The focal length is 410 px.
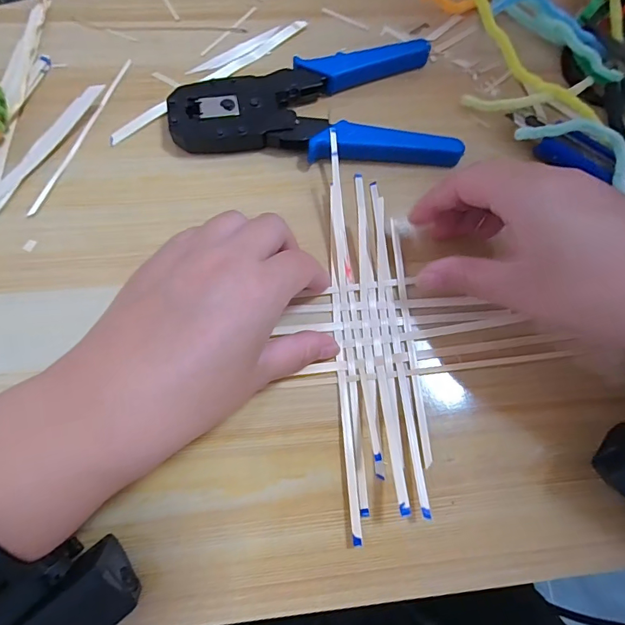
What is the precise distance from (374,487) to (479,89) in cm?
29.9

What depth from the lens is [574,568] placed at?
20.8 centimetres

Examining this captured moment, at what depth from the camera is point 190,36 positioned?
1.037 feet

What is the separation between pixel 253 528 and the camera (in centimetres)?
21.2

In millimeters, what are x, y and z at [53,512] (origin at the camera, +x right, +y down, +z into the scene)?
(-96, 74, 153)

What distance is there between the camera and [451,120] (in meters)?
0.31

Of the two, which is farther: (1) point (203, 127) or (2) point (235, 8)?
(2) point (235, 8)

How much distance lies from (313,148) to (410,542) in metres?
0.24

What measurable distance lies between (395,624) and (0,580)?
0.734 ft

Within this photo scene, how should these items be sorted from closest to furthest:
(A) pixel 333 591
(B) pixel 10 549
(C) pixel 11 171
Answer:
(B) pixel 10 549 < (A) pixel 333 591 < (C) pixel 11 171

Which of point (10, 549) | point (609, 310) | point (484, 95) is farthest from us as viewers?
point (484, 95)

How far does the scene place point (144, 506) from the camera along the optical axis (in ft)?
0.69

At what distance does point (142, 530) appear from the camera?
0.679 ft

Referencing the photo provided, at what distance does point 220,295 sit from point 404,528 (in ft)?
0.50

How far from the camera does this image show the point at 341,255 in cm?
26.0

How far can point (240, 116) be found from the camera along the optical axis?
0.903 ft

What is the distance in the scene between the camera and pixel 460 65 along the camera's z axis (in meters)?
0.32

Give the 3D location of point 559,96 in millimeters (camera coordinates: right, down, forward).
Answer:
(174, -153, 290)

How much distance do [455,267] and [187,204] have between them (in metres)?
0.18

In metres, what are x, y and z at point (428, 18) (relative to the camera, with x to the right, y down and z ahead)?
(0.094, -0.239, 0.334)

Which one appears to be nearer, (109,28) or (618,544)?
(618,544)

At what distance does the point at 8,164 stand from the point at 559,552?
40.1 centimetres

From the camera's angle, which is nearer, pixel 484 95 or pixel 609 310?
pixel 609 310
